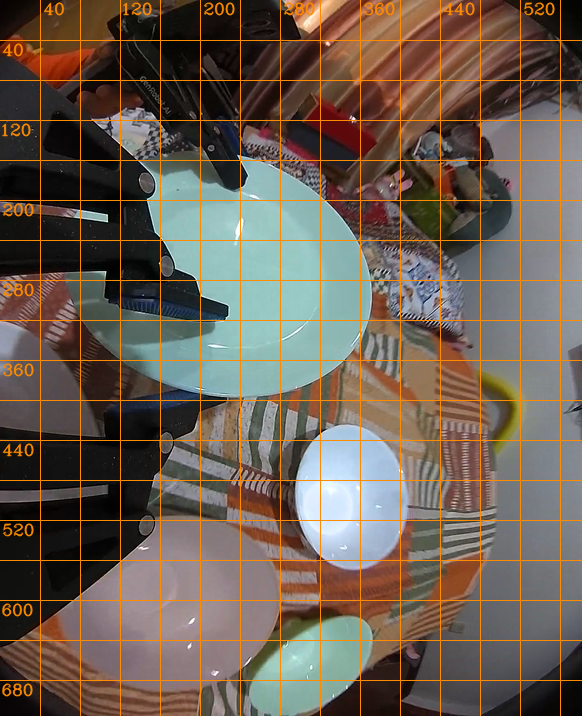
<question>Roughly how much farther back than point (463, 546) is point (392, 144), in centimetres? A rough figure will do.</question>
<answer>How much farther point (392, 144) is than point (463, 546) from the camera: 79 centimeters.</answer>
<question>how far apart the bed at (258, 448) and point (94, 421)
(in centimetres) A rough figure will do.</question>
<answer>The straight-line distance between the bed at (258, 448) and point (94, 421) is 15 centimeters.</answer>
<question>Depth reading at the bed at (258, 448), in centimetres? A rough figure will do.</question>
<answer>The estimated depth of the bed at (258, 448) from the camera is 24 centimeters.</answer>
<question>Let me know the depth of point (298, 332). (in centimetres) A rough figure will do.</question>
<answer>From the viewpoint of this photo, point (298, 332) is 15 centimeters away.</answer>
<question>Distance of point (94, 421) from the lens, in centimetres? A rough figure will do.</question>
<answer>From where the picture was taken, point (94, 421) is about 15 centimeters away.</answer>
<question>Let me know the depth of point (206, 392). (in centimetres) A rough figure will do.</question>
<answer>From the viewpoint of this photo, point (206, 392) is 10 centimeters away.</answer>
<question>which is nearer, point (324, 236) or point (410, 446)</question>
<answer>For point (324, 236) versus point (410, 446), closer to the camera is point (324, 236).</answer>
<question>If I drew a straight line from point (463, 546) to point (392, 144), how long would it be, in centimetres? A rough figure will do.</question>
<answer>The distance of point (463, 546) from point (392, 144) is about 174 centimeters.</answer>
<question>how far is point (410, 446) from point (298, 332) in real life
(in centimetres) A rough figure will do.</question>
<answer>From point (298, 332) to point (410, 446) it is 32 centimeters.</answer>
